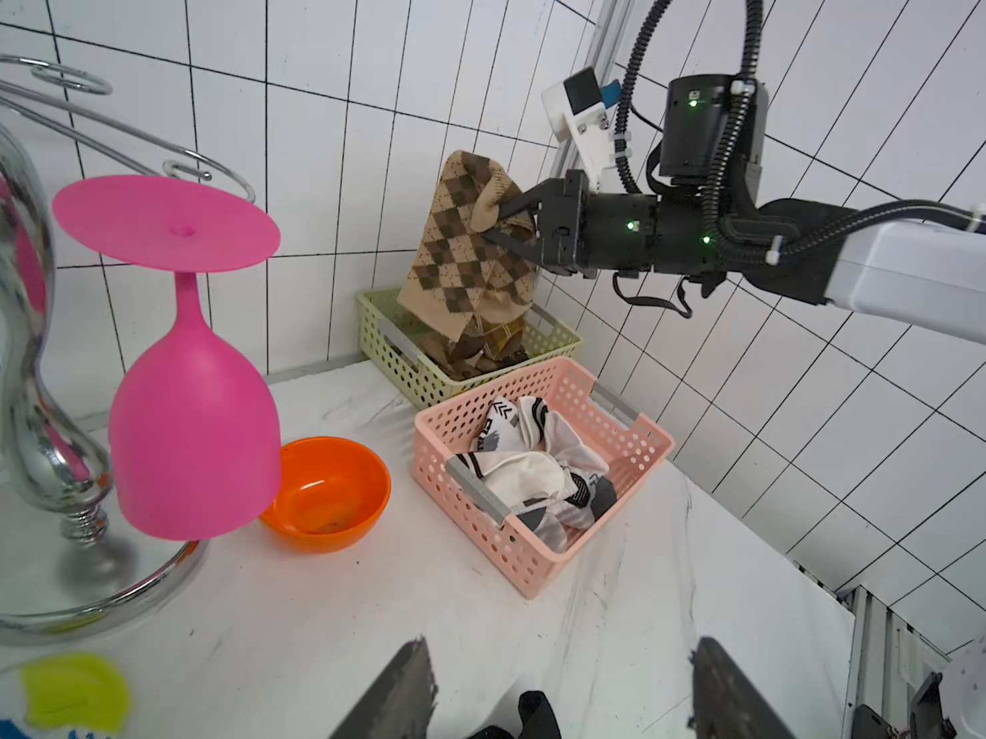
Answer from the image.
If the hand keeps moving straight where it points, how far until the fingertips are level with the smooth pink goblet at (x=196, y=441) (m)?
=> 0.136 m
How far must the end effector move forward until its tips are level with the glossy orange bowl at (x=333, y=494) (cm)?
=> 29.2 cm
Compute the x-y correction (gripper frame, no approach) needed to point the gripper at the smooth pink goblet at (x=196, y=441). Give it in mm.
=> Left 180 mm, then down 33 mm
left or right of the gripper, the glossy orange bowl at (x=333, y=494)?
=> Left
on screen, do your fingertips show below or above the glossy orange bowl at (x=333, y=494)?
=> Below
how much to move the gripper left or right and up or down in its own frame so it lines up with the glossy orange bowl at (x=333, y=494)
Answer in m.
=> Left 0.206 m, then down 0.184 m
